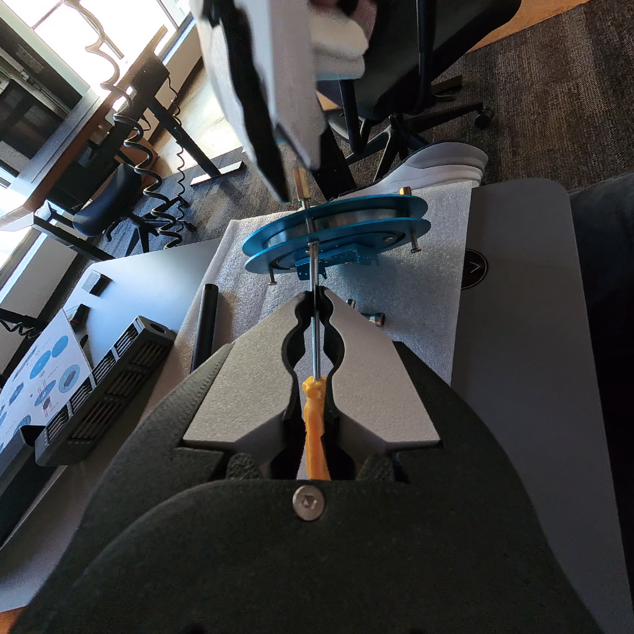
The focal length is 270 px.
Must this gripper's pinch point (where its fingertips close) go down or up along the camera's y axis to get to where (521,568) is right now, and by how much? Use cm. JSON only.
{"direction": "down", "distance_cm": 5.6}

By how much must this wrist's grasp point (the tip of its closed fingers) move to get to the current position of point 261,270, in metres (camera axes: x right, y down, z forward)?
(-0.036, -0.016, 0.020)

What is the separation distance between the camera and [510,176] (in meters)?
0.989

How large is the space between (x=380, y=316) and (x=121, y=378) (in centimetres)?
27.7

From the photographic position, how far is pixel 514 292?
0.170 meters

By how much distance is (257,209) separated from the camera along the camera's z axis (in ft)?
5.443

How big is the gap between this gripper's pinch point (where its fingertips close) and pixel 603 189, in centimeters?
36.3

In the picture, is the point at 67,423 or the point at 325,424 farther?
the point at 67,423

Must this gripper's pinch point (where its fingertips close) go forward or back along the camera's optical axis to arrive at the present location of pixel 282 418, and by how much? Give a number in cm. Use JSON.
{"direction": "back", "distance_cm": 8.2}

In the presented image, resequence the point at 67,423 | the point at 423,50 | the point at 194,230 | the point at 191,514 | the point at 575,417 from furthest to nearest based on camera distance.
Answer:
the point at 194,230
the point at 423,50
the point at 67,423
the point at 575,417
the point at 191,514

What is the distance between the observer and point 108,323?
411 mm

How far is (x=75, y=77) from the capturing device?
2404mm

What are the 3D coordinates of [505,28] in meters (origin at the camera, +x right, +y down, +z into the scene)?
(0.926, -1.418, 1.308)

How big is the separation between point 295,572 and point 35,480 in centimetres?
43.0

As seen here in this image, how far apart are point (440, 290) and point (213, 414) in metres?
0.173

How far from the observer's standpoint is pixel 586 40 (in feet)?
3.529

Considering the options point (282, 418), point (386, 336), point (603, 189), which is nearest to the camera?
point (282, 418)

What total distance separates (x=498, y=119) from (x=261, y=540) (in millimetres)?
1575

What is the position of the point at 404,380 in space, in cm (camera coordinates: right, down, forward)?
(2.6, 1.9, 8.0)

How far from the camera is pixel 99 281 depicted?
47.5cm

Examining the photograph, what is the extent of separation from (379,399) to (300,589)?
0.144ft

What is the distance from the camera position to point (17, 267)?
2.439 metres

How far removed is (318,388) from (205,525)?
102mm

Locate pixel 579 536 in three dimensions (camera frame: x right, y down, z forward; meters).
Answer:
(0.116, 0.097, 0.118)

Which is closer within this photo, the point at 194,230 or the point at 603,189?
the point at 603,189

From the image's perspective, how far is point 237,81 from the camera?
0.453 ft
